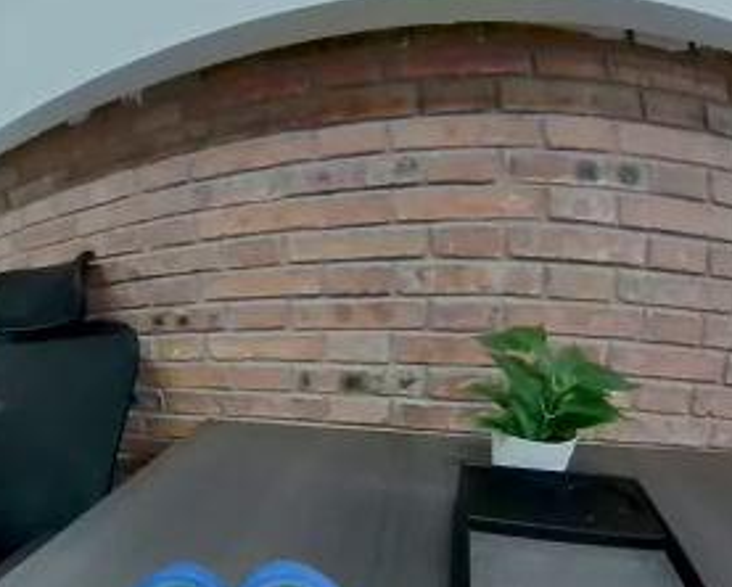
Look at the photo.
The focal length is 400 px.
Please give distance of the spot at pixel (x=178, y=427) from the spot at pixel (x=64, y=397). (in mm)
That's roughly 253 millimetres.
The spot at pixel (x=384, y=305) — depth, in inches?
About 27.5 inches.
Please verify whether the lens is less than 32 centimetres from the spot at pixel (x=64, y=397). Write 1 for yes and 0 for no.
0
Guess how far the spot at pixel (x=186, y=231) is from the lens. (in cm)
I'd say 72.9 centimetres.
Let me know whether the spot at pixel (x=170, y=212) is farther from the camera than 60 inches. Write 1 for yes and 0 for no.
0
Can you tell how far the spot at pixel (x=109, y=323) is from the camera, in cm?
About 67.6 centimetres from the camera.
